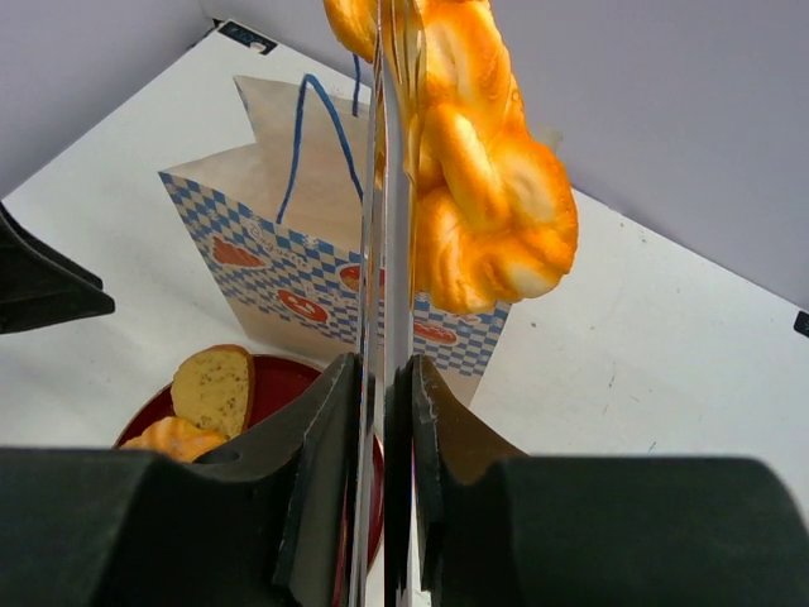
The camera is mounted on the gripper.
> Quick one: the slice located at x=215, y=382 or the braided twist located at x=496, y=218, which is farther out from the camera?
the slice
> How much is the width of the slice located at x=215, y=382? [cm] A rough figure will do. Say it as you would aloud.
nine centimetres
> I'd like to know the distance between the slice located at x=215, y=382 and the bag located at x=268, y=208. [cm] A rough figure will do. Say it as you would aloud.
twenty-six centimetres
